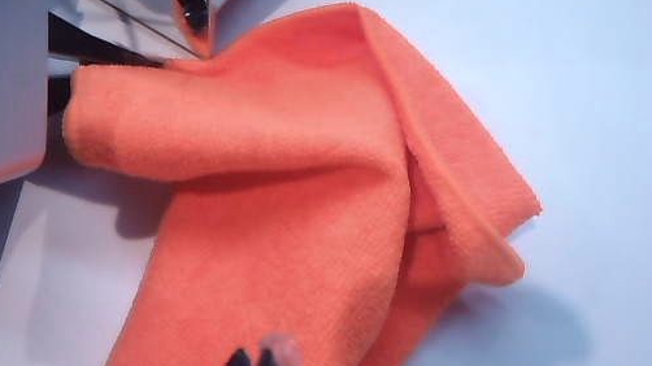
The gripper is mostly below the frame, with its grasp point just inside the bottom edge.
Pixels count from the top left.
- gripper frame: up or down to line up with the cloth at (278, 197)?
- down
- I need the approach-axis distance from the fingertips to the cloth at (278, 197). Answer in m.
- 0.119 m
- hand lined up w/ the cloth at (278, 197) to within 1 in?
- no
